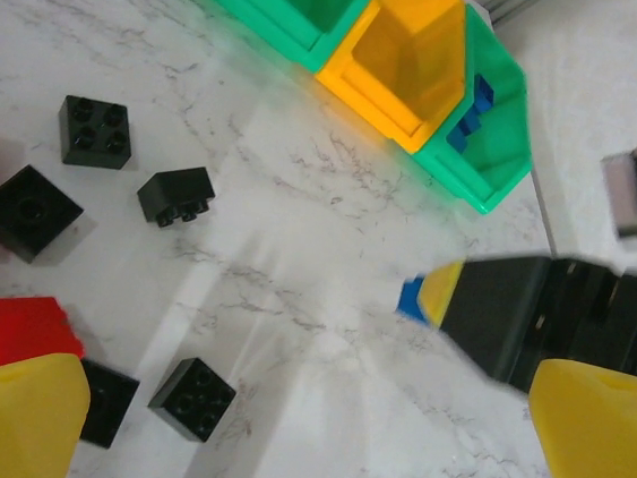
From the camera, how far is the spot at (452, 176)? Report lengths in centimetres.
roughly 43.7 centimetres
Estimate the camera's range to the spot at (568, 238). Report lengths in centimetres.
roughly 67.0 centimetres
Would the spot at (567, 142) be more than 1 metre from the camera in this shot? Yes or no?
no
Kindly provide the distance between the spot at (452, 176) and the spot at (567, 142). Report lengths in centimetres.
roughly 35.8 centimetres
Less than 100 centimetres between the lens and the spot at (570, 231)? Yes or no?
yes
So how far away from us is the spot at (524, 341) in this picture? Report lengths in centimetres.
roughly 18.8 centimetres
